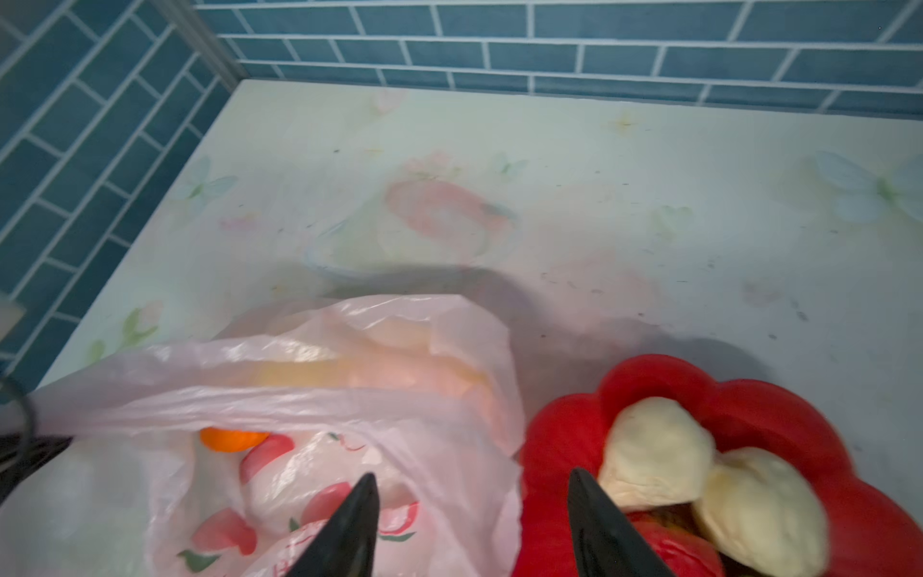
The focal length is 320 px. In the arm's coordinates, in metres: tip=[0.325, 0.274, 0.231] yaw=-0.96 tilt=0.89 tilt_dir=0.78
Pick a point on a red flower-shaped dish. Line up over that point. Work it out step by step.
Red flower-shaped dish: at (749, 395)
Where the gripper would land: (514, 461)
Error right in the picture ≈ 0.174 m
Error up in the picture ≈ 0.043 m
Picture right, in the arm's axes = (cos(yaw), sin(yaw)) = (cos(-0.96), sin(-0.96)) = (0.574, -0.819)
Picture up, in the arm's axes = (-sin(yaw), cos(yaw)) = (0.819, 0.574)
Move = error right × picture right + error up × picture up = 0.174 × (0.574, -0.819) + 0.043 × (0.819, 0.574) = (0.135, -0.118) m
New position = tip + move = (0.325, 0.274) + (0.135, -0.118) = (0.460, 0.156) m
Distance to move = √(0.135² + (-0.118)²) = 0.179 m
Lined up before the move (within 0.02 m)? 0.179 ≥ 0.02, so no
